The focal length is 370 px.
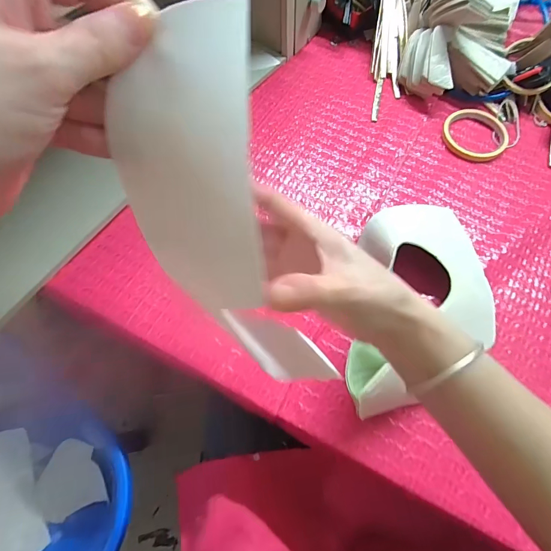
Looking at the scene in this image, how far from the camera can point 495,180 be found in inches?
18.71

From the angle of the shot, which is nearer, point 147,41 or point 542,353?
point 147,41

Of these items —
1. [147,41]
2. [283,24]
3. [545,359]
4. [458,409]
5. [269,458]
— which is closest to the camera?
[147,41]

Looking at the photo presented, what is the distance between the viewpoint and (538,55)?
0.505 m

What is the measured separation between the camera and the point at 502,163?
0.489 metres

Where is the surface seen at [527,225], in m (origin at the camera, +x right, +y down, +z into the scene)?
(0.317, -0.063, 0.436)

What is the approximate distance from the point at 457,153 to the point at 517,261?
17.3 cm

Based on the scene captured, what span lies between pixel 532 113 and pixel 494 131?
0.279 feet

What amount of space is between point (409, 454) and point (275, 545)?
18.8 centimetres

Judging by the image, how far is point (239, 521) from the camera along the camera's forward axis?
1.368ft

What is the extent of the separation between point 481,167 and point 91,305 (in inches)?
20.62

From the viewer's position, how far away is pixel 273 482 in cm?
46.8

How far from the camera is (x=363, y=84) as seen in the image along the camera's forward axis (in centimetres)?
55.5

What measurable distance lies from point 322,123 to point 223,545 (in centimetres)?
53.3

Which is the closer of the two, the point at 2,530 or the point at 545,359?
the point at 545,359

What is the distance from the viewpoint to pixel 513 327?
0.389m

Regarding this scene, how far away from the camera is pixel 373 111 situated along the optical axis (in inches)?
20.76

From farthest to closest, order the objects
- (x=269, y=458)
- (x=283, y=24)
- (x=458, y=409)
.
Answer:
(x=283, y=24) → (x=269, y=458) → (x=458, y=409)

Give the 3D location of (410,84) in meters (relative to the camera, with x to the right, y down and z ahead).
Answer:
(0.205, -0.289, 0.522)

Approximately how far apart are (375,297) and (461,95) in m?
0.523

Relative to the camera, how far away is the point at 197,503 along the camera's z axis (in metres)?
0.453

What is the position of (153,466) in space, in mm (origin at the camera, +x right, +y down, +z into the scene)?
(-319, 500, 1028)

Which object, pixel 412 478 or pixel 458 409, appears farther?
pixel 412 478
